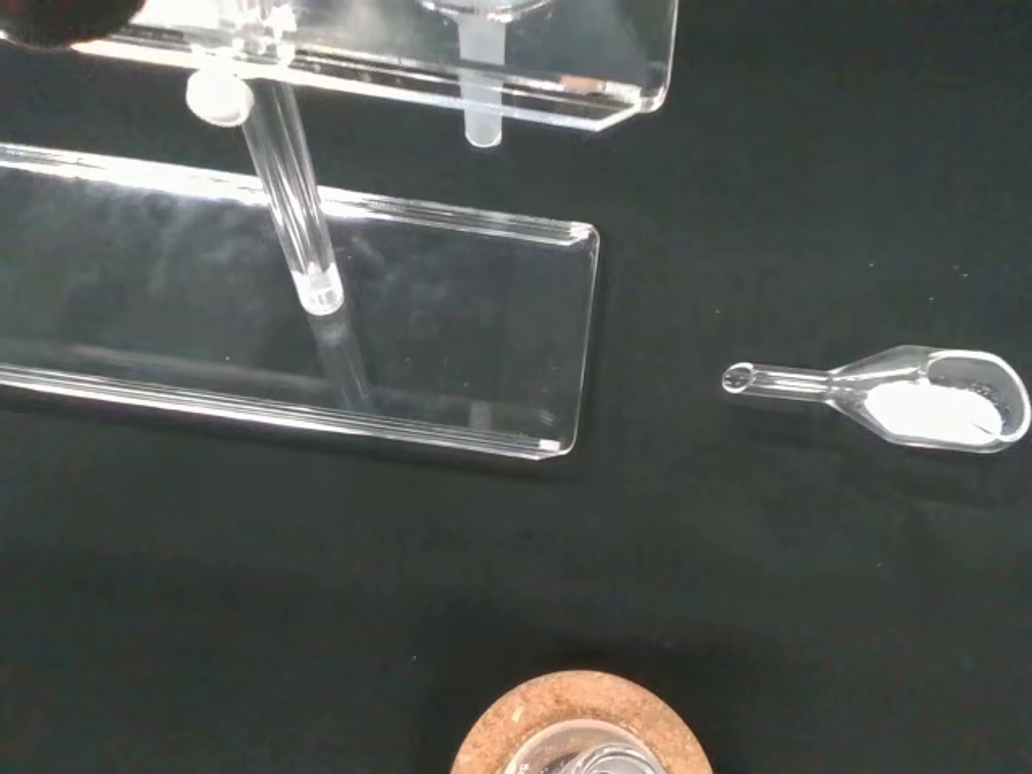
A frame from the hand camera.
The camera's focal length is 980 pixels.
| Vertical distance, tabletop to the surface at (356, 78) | 6.7 inches |
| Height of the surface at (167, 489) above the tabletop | 0.0 inches |
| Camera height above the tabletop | 12.9 inches |
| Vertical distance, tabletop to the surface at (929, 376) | 1.0 inches |
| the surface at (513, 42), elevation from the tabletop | 6.9 inches |
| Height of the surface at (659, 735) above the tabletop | 1.1 inches |
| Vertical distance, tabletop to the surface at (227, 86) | 5.9 inches |
